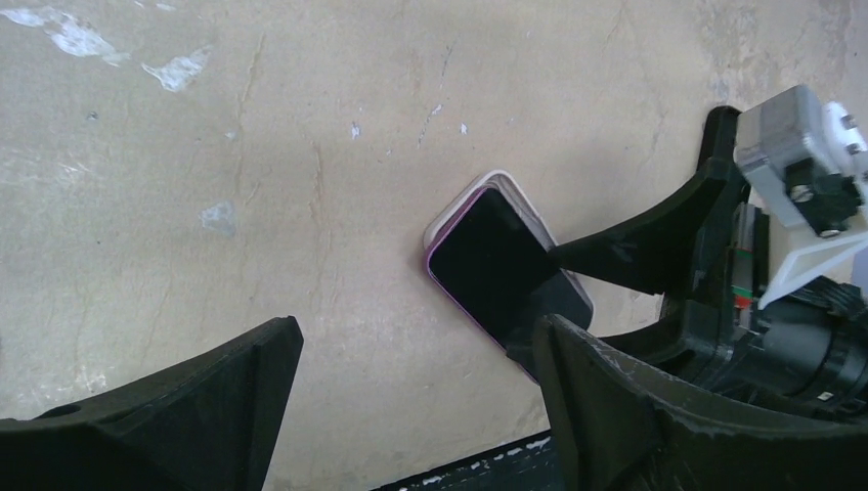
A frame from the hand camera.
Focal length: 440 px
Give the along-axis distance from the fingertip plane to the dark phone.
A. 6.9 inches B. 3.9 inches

B

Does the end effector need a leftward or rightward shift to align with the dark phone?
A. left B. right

B

